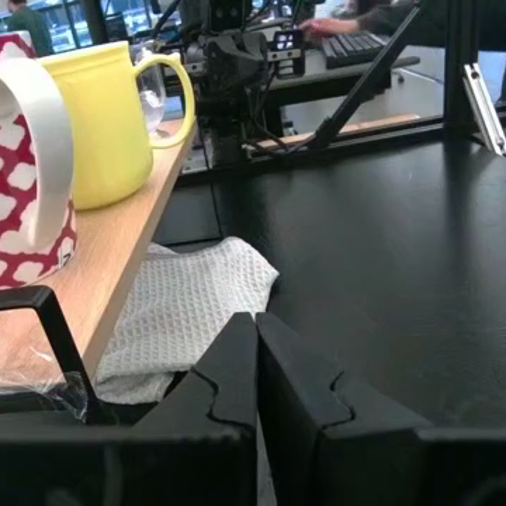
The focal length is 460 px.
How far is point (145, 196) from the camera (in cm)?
29.6
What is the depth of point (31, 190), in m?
0.192
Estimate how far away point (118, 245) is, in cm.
23.5
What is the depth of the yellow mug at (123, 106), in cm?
26.5
